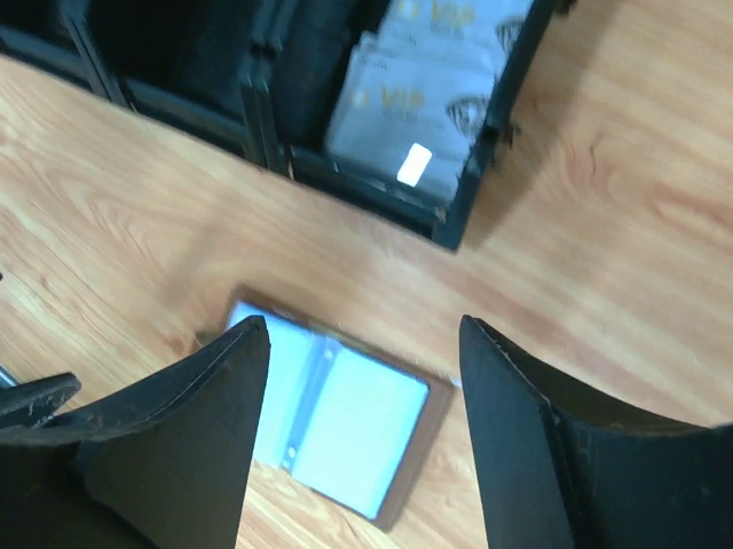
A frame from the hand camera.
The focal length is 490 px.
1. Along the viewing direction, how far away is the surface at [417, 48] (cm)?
~28.6cm.
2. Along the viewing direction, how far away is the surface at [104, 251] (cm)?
~36.5cm.
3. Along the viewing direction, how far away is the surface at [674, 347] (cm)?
~26.4cm.
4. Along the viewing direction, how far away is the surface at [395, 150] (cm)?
~29.1cm.
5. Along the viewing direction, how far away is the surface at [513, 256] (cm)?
~28.4cm.
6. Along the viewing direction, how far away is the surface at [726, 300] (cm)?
~25.6cm.
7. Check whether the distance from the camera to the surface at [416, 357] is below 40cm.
Yes.
